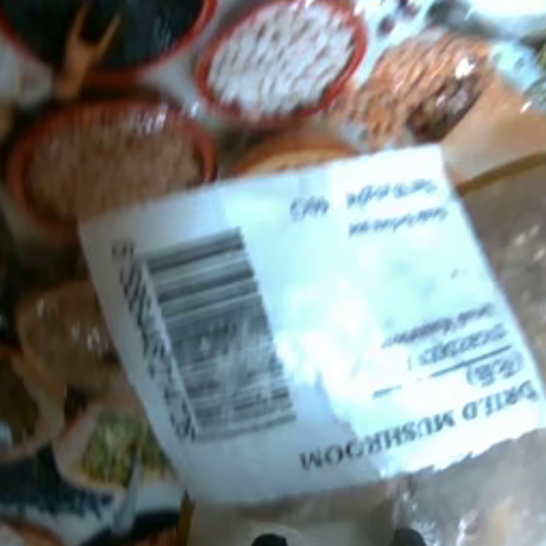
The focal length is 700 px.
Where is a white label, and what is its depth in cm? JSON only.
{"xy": [325, 353], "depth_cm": 8.7}
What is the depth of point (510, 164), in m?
0.098
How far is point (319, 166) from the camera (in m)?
0.086
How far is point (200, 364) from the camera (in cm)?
8.4
